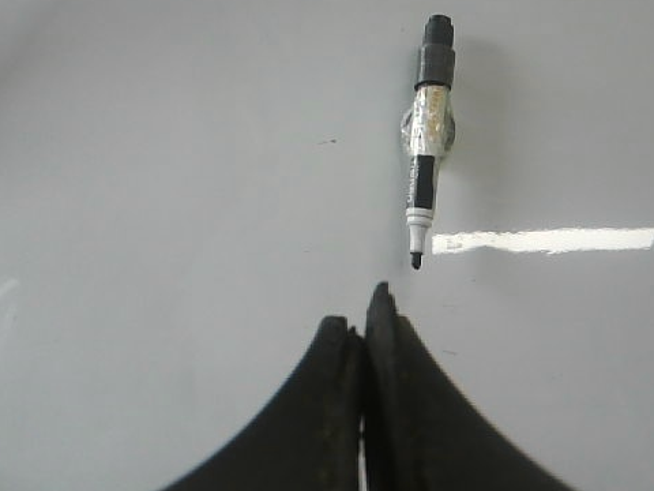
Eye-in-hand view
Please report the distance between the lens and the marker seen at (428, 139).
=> Roughly 33.9 centimeters
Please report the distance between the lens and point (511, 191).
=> Roughly 35.9 centimeters
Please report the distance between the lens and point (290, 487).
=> Roughly 6.7 centimeters
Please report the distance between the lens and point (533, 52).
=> Roughly 36.3 centimeters
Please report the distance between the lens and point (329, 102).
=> Roughly 37.0 centimeters
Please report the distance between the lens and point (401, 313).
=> Roughly 36.1 centimeters
